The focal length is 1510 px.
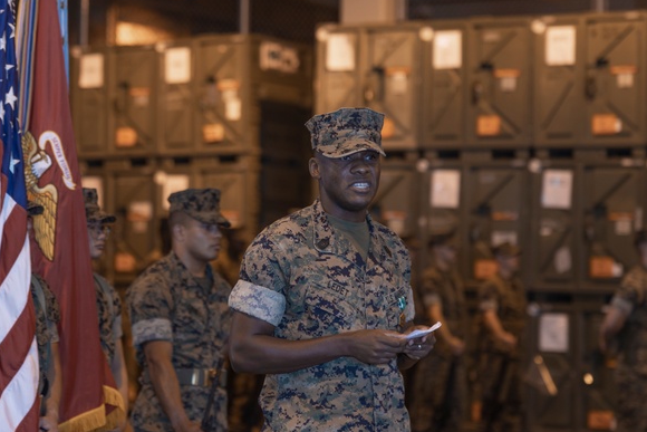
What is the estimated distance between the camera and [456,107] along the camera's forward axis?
14.2 metres

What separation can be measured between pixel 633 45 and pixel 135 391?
565cm

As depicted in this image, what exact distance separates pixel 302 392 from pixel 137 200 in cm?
1114

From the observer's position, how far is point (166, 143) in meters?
15.5

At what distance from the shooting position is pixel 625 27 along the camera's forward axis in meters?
13.6

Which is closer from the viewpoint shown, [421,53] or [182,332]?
[182,332]

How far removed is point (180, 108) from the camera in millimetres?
15407

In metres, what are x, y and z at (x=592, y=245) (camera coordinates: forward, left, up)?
(13.77, -2.42, -0.26)

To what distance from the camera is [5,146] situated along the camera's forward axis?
586 cm

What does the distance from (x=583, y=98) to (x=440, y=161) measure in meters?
1.47

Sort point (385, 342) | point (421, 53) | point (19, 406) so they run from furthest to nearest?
point (421, 53)
point (19, 406)
point (385, 342)

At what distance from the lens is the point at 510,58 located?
14.0 metres

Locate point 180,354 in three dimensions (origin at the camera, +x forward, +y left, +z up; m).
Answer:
(6.91, 0.66, -0.63)

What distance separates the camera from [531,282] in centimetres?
1396

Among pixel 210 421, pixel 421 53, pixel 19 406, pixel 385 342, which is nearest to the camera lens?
pixel 385 342

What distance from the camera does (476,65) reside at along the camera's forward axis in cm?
1417

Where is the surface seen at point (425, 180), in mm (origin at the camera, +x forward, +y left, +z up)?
(14317, -961, 337)

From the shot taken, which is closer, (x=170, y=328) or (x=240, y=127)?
(x=170, y=328)

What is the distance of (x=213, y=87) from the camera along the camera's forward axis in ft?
49.9

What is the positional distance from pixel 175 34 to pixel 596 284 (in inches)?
295

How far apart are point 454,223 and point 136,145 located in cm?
358

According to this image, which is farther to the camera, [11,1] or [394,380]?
[11,1]

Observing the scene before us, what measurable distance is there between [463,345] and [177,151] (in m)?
4.15
